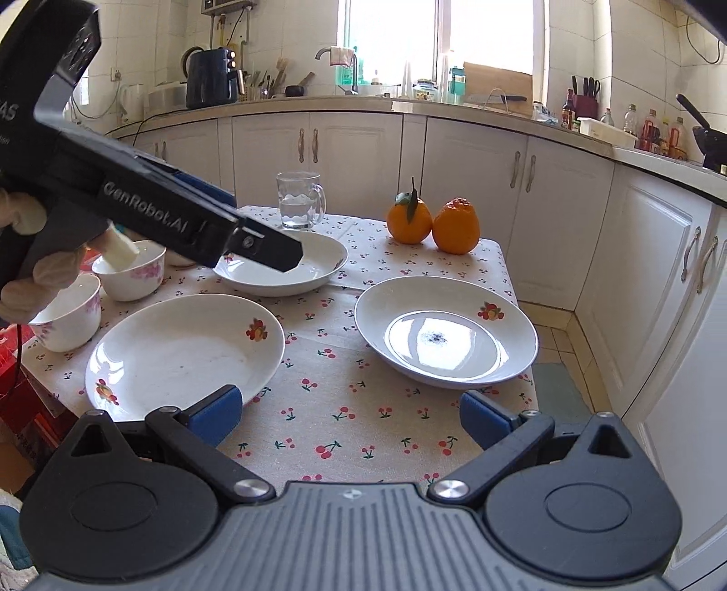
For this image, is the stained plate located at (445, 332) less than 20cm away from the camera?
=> No
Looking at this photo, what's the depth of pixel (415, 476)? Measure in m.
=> Pixel (415, 476) sits about 0.208m away.
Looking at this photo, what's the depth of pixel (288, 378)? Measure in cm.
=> Approximately 28.5cm.
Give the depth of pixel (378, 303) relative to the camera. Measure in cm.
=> The depth is 35.9cm.
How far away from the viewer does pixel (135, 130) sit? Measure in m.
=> Roughly 1.354m.
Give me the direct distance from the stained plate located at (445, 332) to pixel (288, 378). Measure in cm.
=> Close to 17.1cm.
